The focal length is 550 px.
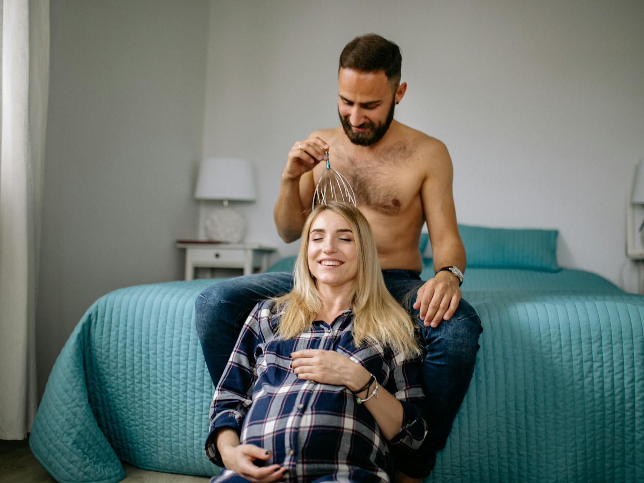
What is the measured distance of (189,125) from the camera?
3683 millimetres

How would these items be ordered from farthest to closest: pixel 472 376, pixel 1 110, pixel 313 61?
pixel 313 61, pixel 1 110, pixel 472 376

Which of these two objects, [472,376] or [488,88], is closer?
[472,376]

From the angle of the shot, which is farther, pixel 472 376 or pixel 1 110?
pixel 1 110

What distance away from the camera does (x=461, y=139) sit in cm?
348

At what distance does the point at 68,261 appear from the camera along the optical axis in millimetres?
2440

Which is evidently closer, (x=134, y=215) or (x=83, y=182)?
(x=83, y=182)

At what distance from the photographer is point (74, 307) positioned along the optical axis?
2455mm

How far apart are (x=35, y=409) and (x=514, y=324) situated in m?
1.52

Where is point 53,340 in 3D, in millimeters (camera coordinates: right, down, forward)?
(-1111, 408, 2288)

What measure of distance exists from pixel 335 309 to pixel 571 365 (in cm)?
59

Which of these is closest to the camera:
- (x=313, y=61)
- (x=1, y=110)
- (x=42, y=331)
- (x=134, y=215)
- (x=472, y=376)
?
(x=472, y=376)

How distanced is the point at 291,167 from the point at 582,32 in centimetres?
268

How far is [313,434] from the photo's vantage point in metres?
1.06

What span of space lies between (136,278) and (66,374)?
159 cm

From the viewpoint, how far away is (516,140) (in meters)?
3.41

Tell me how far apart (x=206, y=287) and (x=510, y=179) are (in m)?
2.34

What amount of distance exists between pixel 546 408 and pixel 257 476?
719 millimetres

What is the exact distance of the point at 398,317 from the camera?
4.20 feet

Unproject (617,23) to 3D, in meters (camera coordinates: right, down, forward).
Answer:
(1.82, -1.35, 3.32)

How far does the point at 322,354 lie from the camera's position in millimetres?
1124

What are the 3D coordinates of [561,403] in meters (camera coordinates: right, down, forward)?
(0.58, 0.39, 1.30)

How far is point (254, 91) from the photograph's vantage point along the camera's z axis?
150 inches
